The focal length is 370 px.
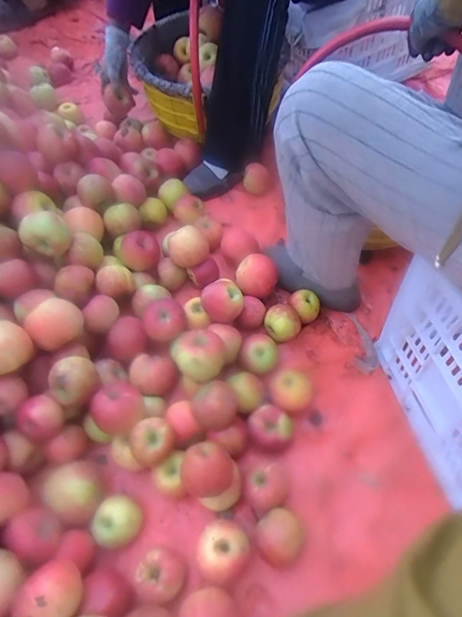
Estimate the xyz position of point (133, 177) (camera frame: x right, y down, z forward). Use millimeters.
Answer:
(-233, -312, 910)

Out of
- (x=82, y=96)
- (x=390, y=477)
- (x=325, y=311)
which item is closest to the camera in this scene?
(x=390, y=477)

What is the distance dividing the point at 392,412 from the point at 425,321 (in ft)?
0.62

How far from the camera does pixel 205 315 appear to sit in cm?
72.2

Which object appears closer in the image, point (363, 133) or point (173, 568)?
point (363, 133)

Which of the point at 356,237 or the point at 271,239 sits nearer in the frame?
the point at 356,237

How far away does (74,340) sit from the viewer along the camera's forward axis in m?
0.65

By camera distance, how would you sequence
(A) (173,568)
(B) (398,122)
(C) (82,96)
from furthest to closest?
(C) (82,96)
(A) (173,568)
(B) (398,122)

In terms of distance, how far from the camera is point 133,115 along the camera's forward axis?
3.569 feet

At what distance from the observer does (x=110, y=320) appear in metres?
0.68

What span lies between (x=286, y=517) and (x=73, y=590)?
11.51 inches

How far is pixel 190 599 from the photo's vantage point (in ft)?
1.59

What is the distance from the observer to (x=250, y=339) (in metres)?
0.68

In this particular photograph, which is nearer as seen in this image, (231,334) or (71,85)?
(231,334)

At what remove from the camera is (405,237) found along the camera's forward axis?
0.42 metres

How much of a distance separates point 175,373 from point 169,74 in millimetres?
859

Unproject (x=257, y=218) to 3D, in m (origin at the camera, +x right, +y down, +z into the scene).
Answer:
(0.065, -0.215, 0.901)

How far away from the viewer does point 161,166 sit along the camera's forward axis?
97.1 cm

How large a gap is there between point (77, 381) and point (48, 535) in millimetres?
222

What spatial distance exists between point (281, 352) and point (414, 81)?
105.7cm

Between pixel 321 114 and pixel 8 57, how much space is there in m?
1.54

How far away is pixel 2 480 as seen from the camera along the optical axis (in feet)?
1.73

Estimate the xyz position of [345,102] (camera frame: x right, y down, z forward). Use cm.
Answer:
(11.6, -20.6, 37.5)
